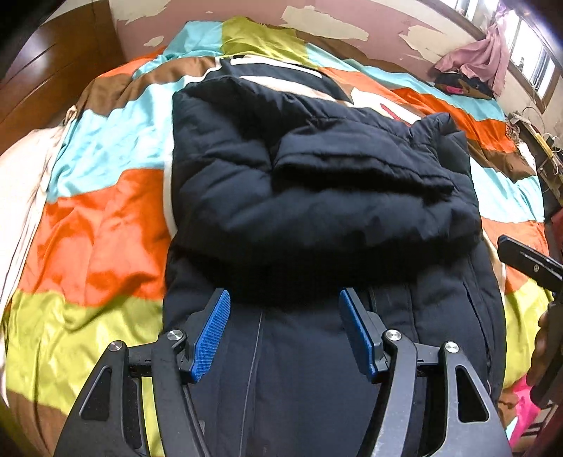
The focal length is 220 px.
In terms of distance from the camera, does the point at x=178, y=202 exceed the point at x=193, y=370?
(1) Yes
(2) No
Answer: 1
Give an estimate of the distance between the point at x=178, y=202 and the point at x=457, y=234.
(1) 89.1 cm
(2) 140.4 cm
(3) 56.5 cm
(4) 35.9 cm
Answer: 4
What's the distance from my viewpoint to the point at x=457, y=234?
(1) 36.2 cm
(2) 22.2 cm
(3) 58.9 cm
(4) 13.7 cm
Answer: 2
Does the point at x=317, y=236 fall at a range of less than 30 cm from the camera?
(1) No
(2) Yes
Answer: 2
Estimate the distance from the camera to the point at x=297, y=187.
(1) 20.9 cm
(2) 13.2 cm
Answer: 1
Give me the depth of the point at x=116, y=250.
(1) 22.1 cm
(2) 40.6 cm
Answer: 1
